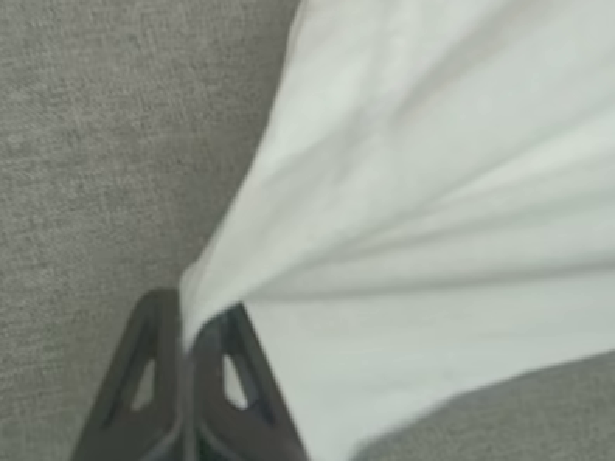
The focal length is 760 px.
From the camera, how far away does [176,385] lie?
0.083 m

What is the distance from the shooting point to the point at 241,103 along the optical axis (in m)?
0.172

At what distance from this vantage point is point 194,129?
168 mm

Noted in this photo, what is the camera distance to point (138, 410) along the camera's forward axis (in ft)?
0.262

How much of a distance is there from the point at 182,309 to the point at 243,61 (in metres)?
0.091

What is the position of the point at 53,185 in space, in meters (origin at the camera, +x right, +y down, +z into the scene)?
(-0.054, -0.010, 0.156)

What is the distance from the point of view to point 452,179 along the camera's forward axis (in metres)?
0.124

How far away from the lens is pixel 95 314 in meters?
0.156

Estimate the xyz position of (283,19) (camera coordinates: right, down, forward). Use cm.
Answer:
(-0.6, -4.9, 17.8)

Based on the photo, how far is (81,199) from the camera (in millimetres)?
158

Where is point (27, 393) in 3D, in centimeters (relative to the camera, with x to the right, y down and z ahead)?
(-5.8, 3.4, 14.9)

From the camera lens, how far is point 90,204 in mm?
158

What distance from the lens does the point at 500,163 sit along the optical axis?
130mm

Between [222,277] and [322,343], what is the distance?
31mm
